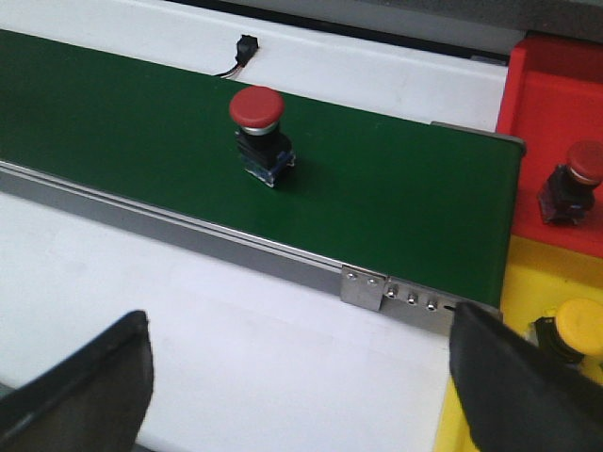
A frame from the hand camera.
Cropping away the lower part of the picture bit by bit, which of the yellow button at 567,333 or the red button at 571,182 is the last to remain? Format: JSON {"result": "the red button"}
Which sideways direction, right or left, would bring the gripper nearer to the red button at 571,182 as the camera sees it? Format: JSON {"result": "right"}
